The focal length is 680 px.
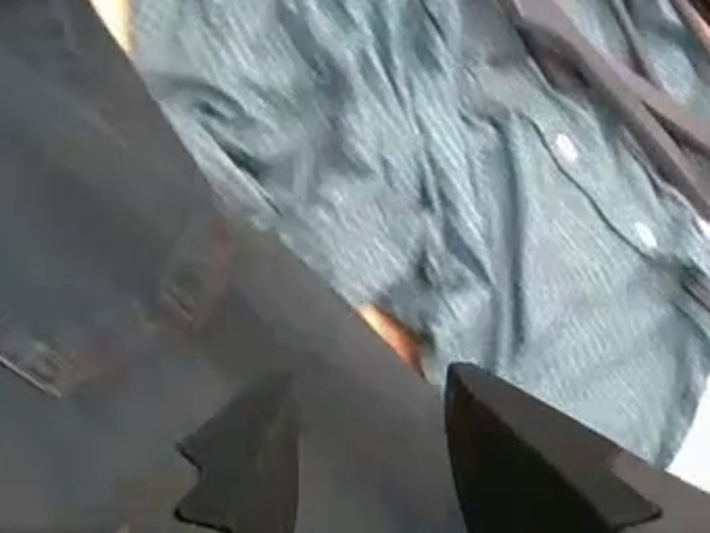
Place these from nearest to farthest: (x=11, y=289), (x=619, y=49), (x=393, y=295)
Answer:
(x=11, y=289) → (x=393, y=295) → (x=619, y=49)

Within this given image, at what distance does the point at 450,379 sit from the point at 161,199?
23.7cm

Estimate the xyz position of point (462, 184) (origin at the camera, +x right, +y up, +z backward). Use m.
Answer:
(0.070, 0.053, -0.450)

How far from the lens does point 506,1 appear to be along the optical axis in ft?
1.663

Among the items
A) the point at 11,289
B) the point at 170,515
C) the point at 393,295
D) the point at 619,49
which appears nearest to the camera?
the point at 170,515

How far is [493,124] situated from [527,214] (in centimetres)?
7.0

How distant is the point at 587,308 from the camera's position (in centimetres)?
46.9

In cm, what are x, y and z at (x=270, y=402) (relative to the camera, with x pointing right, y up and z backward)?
(-1.1, -1.8, -8.7)

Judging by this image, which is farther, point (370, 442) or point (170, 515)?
point (370, 442)

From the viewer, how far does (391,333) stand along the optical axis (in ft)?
1.312

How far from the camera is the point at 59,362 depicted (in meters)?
0.280

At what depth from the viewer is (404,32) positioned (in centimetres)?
46.7

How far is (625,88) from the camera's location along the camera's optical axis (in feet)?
1.744

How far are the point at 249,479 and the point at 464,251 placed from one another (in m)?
0.381

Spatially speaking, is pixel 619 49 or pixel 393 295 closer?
pixel 393 295

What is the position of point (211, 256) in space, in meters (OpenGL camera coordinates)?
(-0.068, 0.005, -0.316)

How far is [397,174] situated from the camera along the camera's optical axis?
42.7cm

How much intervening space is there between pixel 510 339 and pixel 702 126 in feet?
0.882

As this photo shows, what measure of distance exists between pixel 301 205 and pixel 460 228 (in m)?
0.109

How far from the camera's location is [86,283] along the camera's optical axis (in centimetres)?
29.4

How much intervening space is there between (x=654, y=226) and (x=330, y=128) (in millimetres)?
265

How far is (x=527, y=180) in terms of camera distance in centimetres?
47.6
